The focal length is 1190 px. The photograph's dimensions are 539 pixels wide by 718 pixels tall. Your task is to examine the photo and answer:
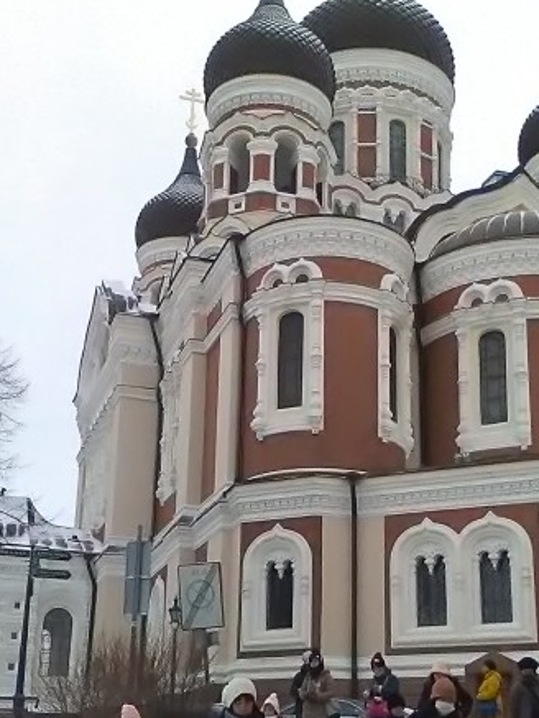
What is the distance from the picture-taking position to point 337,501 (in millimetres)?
25191

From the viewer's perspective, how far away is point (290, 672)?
2402 cm

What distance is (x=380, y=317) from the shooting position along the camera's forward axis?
2768 centimetres

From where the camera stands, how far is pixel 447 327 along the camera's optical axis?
94.8ft

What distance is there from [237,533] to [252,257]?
7.01m

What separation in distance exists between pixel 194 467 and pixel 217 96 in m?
11.6

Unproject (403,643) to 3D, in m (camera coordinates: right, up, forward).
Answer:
(2.74, -5.81, 23.95)

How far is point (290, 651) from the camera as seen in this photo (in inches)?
952

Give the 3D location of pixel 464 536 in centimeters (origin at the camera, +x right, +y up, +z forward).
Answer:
(401, -365, 2418)

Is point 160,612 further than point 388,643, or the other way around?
point 160,612

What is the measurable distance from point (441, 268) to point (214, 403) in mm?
6514

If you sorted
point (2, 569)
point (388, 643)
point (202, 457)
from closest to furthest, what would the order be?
point (388, 643), point (202, 457), point (2, 569)

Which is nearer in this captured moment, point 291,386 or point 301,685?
point 301,685

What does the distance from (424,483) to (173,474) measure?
8616 mm

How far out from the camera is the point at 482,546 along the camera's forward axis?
2412 cm

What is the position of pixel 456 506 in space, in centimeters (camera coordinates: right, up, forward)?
(388, -308, 2447)

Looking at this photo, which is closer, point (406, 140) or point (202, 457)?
point (202, 457)

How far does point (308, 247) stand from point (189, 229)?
15.8 m

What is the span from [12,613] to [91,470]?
6.29 m

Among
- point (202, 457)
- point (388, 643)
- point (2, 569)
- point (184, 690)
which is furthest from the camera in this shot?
point (2, 569)

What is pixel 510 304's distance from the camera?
2790 centimetres

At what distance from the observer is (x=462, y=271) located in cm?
2889

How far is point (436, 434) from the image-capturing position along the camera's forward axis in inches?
1129
